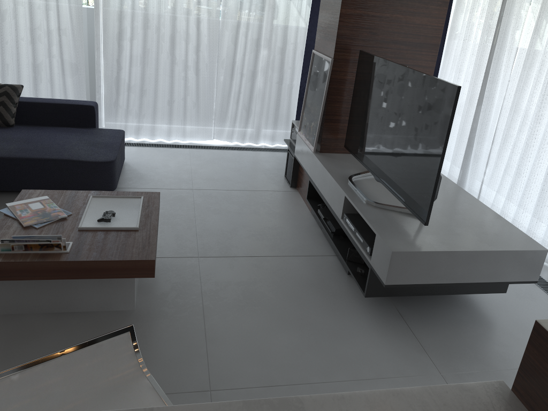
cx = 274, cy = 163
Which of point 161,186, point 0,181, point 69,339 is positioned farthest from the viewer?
point 161,186

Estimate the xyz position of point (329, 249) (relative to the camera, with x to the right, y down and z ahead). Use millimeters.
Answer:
(377, 587, 3216)

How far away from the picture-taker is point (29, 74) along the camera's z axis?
4.62 m

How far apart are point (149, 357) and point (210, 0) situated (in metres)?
3.50

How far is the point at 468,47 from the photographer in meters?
4.28

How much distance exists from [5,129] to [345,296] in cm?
302

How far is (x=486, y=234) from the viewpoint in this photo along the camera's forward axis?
2528 mm

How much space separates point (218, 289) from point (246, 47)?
289 centimetres

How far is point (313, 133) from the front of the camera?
3.61m

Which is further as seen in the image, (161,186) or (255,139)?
(255,139)

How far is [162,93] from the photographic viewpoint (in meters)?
4.88

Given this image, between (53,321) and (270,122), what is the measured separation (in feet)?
10.8

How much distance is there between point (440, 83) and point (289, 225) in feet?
5.40

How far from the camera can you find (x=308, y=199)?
144 inches

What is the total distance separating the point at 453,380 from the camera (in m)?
2.19

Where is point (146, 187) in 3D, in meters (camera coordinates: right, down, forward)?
(-1.04, 0.20, 3.86)

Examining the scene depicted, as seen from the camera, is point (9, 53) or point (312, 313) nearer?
point (312, 313)

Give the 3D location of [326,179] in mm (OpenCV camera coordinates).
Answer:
(358, 107, 3212)

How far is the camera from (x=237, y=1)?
4.65 m

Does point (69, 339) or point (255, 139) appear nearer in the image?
point (69, 339)

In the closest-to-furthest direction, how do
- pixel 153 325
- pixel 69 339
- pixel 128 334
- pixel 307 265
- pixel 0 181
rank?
pixel 128 334, pixel 69 339, pixel 153 325, pixel 307 265, pixel 0 181

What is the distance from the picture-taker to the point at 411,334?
8.11 feet

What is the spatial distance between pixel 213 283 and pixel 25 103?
8.34 feet
